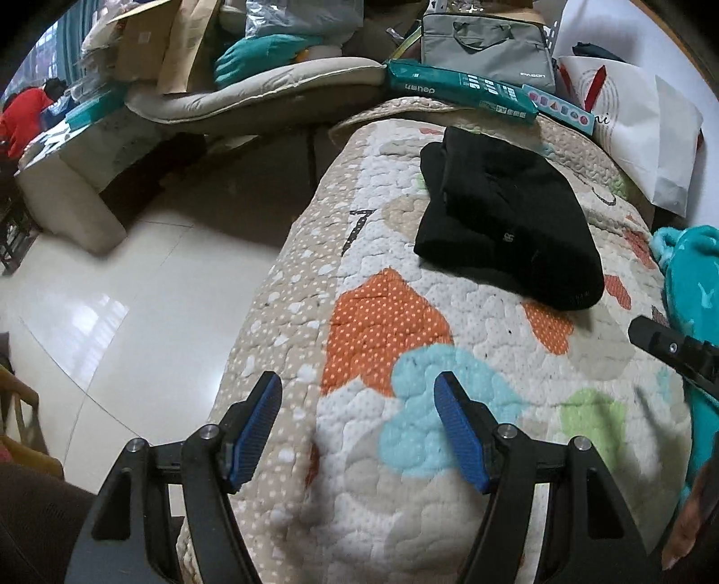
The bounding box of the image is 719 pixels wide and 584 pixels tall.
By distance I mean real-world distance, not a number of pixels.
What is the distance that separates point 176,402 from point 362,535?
1.651 feet

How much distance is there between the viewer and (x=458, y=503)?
0.373 ft

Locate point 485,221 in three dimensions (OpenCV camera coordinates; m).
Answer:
(0.094, -0.060, 0.183)

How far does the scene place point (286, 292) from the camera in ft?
0.73

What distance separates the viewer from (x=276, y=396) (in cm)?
10.9

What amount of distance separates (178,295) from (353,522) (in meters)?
0.66

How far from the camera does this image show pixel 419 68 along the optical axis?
1.372 ft

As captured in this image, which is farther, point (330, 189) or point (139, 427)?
point (139, 427)

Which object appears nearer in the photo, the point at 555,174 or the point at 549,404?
the point at 549,404

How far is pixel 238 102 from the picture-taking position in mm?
396

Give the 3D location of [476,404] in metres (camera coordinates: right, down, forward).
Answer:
(0.043, 0.038, 0.091)

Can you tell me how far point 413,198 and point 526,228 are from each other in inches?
5.19

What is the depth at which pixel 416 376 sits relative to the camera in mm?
160

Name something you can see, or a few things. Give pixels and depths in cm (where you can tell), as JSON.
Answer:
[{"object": "quilted bedspread", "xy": [405, 360], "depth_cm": 16.7}, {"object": "tiled floor", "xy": [113, 288]}]

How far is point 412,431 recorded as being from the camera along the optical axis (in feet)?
0.46

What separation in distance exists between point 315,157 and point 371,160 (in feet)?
1.25

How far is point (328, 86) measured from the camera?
39.1 centimetres

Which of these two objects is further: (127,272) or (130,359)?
(127,272)
